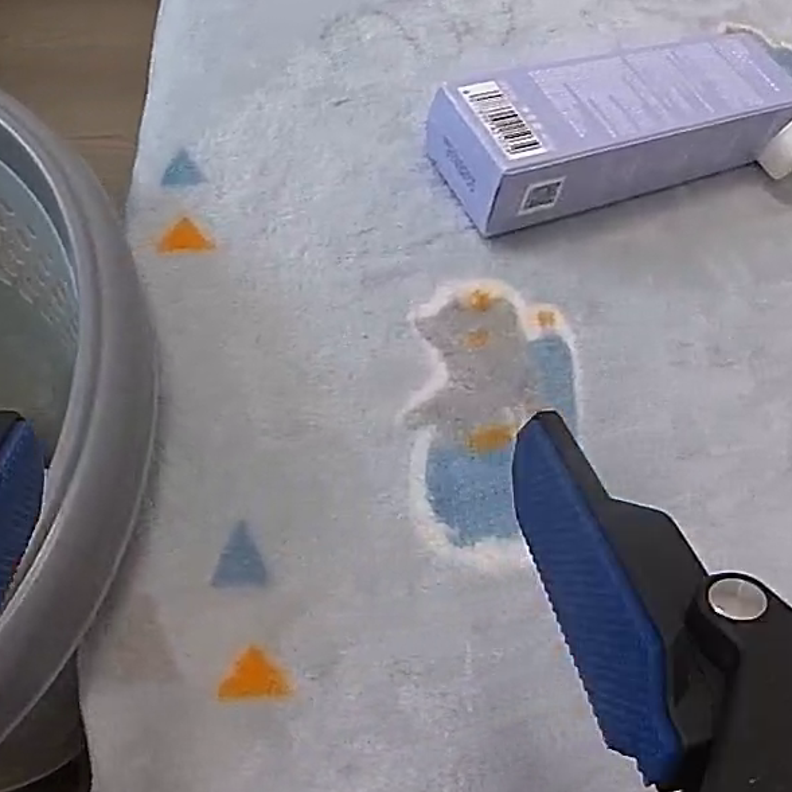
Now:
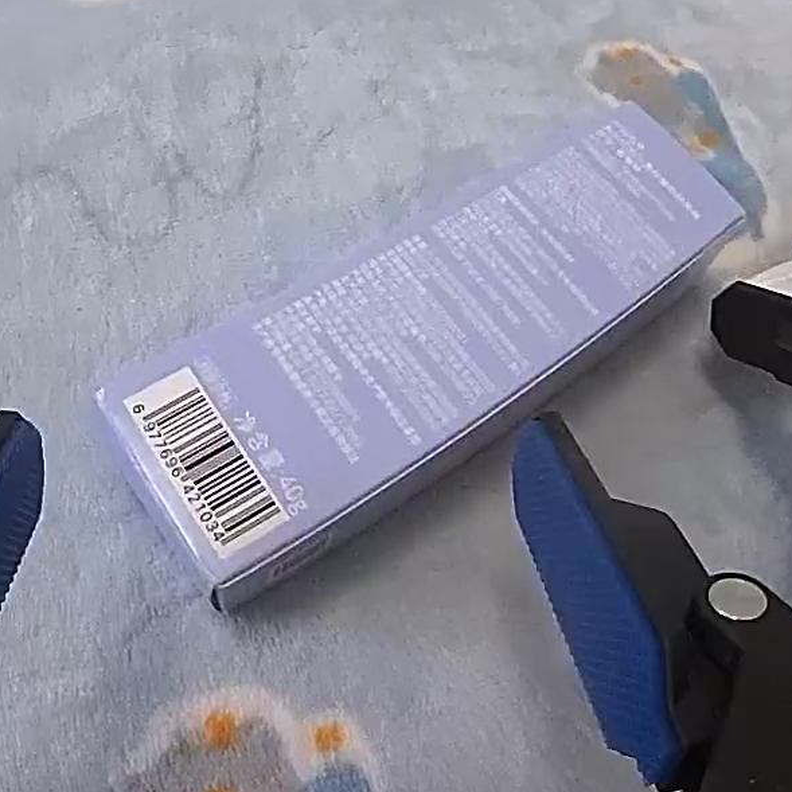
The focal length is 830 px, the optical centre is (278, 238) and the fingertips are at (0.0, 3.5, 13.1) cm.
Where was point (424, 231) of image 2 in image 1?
[620, 56]
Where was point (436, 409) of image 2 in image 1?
[626, 128]
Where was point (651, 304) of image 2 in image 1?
[746, 129]
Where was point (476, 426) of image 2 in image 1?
[647, 143]
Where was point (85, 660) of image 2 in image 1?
[398, 250]
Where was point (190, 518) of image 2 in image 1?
[493, 141]
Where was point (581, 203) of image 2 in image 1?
[709, 67]
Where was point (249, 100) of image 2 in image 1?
[506, 4]
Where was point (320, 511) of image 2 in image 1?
[565, 154]
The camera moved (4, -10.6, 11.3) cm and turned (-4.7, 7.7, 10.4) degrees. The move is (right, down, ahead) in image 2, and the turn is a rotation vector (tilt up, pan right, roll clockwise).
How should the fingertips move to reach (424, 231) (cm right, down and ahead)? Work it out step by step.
In image 1: (620, 56)
Lens distortion: too large to triangulate
Depth ≈ 17.1 cm
Right of the camera = (x - centre x) · depth / focal length = (424 - 278) · 17.1 / 830 = 3.0 cm
Down from the camera = (y - centre y) · depth / focal length = (231 - 238) · 17.1 / 830 = -0.1 cm
Offset = (right, down, depth) - fingertips = (3.0, -0.1, 17.1) - (0.0, 3.5, 13.1) = (3.0, -3.6, 4.0) cm
Is that point where the fingertips would close? no
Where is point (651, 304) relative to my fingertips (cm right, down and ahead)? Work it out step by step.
In image 1: (746, 129)
Lens distortion: too large to triangulate
Depth ≈ 17.3 cm
Right of the camera ≈ 8.4 cm
Down from the camera ≈ 1.5 cm
Offset = (right, down, depth) - fingertips = (8.4, 1.5, 17.3) - (0.0, 3.5, 13.1) = (8.4, -2.0, 4.2) cm
Is that point where the fingertips would close? no
